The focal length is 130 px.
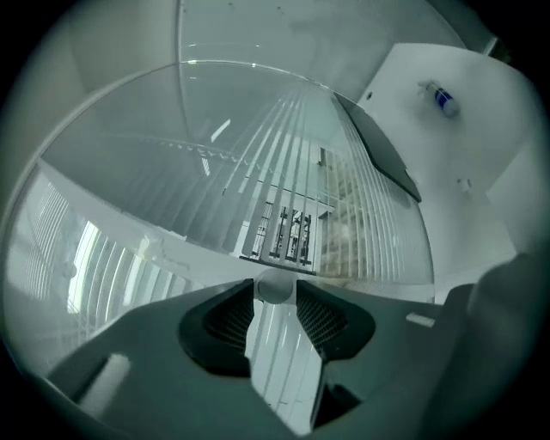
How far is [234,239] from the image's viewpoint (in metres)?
0.153

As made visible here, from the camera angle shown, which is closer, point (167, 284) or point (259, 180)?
point (167, 284)

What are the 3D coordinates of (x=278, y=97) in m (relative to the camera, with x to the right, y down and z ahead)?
(0.013, -0.467, 0.397)

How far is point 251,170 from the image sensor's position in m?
0.206

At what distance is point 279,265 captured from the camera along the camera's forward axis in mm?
153

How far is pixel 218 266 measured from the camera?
112 mm

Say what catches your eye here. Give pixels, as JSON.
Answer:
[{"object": "small round white knob", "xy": [275, 286]}]

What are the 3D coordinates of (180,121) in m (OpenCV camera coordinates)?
(-0.223, -0.228, 0.224)

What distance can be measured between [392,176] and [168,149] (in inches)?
19.57

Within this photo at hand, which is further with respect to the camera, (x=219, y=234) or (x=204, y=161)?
(x=204, y=161)

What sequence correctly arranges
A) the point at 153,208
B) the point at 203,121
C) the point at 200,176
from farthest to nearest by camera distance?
1. the point at 203,121
2. the point at 200,176
3. the point at 153,208

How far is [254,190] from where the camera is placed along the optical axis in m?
0.190

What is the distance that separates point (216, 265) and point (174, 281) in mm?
58

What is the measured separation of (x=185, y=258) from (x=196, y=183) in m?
0.117

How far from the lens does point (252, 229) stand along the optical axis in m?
0.165

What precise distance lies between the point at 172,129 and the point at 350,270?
0.436 meters

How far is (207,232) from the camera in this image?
0.490 ft

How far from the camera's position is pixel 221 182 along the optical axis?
0.184 m
